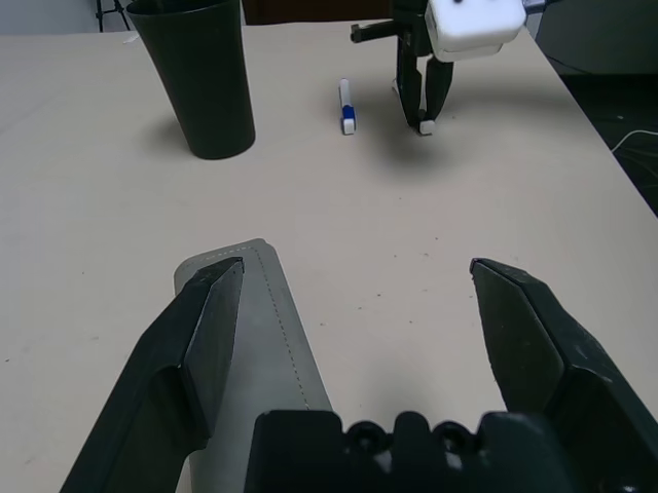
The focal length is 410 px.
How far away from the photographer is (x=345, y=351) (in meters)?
0.200

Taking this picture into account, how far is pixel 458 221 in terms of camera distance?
26.3cm

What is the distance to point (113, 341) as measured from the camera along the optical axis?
21.7 centimetres

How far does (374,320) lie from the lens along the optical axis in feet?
0.697

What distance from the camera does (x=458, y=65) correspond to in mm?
449

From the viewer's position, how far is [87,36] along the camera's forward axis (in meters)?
0.677

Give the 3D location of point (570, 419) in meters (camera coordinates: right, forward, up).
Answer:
(0.047, 0.077, -0.034)

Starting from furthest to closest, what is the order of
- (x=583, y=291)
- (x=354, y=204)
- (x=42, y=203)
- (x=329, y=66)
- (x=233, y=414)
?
(x=329, y=66) > (x=42, y=203) > (x=354, y=204) > (x=583, y=291) > (x=233, y=414)

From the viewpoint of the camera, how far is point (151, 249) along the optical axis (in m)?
0.269

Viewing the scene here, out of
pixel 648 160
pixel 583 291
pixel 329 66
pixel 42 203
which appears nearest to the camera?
pixel 583 291

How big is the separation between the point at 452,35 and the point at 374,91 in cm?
20.6

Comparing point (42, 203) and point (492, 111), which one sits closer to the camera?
point (42, 203)

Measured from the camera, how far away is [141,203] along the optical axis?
30.8 cm

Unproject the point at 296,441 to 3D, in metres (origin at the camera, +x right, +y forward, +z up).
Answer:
(-0.005, 0.061, -0.030)

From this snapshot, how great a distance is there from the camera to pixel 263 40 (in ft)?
1.875

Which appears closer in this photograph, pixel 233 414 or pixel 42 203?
pixel 233 414

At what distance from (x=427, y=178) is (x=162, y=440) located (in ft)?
0.865

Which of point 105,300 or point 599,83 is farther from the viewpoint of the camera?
point 599,83

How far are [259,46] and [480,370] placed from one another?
1.723ft

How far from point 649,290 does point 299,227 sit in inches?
7.96

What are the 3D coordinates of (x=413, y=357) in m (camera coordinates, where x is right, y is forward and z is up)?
(0.041, 0.195, -0.054)

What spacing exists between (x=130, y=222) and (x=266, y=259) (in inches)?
5.35

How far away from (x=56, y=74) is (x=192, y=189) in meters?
0.396
